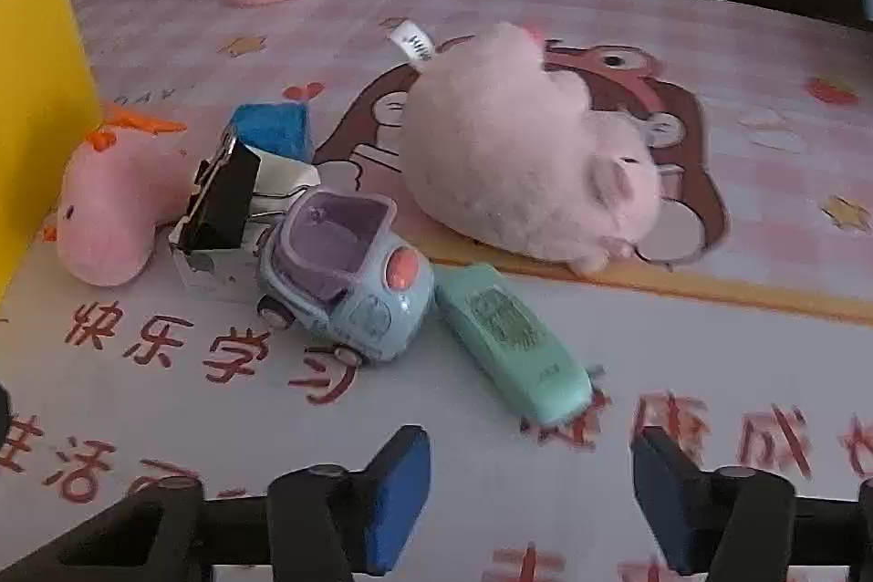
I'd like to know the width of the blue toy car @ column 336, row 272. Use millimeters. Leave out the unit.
57

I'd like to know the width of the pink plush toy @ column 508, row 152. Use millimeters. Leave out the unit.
76

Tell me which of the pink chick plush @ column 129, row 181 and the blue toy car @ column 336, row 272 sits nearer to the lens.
blue toy car

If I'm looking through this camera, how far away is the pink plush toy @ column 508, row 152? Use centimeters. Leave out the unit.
24.3

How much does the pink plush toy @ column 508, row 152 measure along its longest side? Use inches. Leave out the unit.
4.3

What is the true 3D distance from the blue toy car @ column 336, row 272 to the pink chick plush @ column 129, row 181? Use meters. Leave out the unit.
0.129

